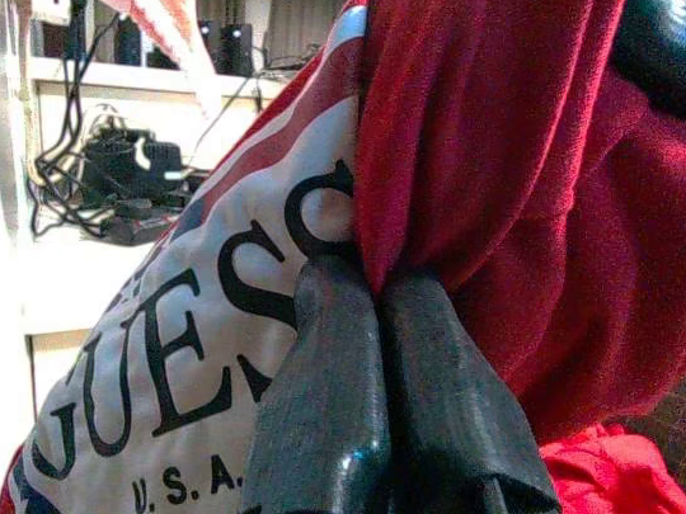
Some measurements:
farther from lens, the surface at 327,333 or the surface at 257,378: The surface at 257,378.
farther item, the surface at 120,420 vs the surface at 348,64: The surface at 120,420.
camera-to-surface at 164,430 distance: 5.1 inches.
the surface at 164,430 → the surface at 264,420 length: 3.1 inches.
Euclidean the surface at 327,333–the surface at 348,64: 2.4 inches.
farther target (the surface at 73,453, the surface at 264,420): The surface at 73,453.
point-to-point distance the surface at 257,378–the surface at 73,453: 3.4 inches.
